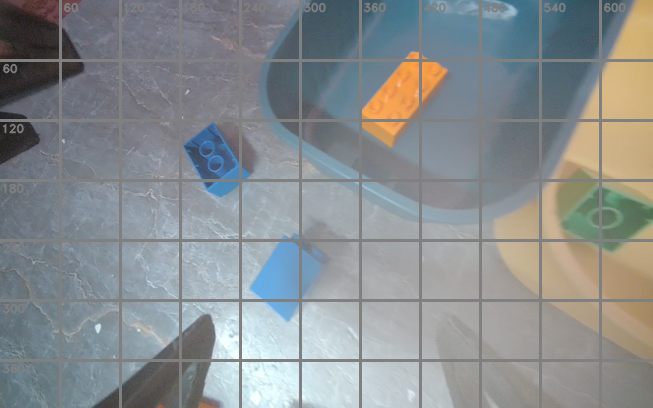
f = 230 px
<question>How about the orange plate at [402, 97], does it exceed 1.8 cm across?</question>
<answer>Yes.</answer>
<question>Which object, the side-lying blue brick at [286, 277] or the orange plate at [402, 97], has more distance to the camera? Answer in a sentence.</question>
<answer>Between the side-lying blue brick at [286, 277] and the orange plate at [402, 97], the more distant from the lens is the orange plate.</answer>
